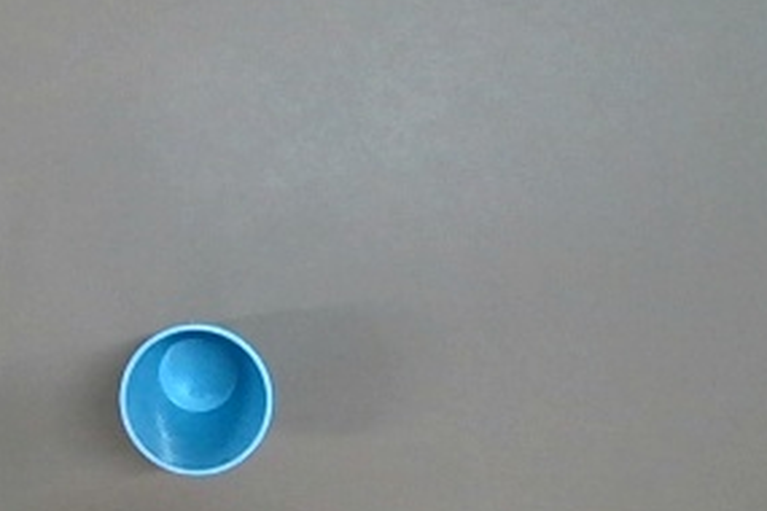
For my lab report, what is the width of the blue cup? I need it in cm. Reply in plain English.
The real width of the blue cup is roughly 8.8 cm.
how far away is the blue cup from the camera in this shot
I need it in cm. Reply in plain English.
From the lens, the blue cup is about 63.5 cm away.
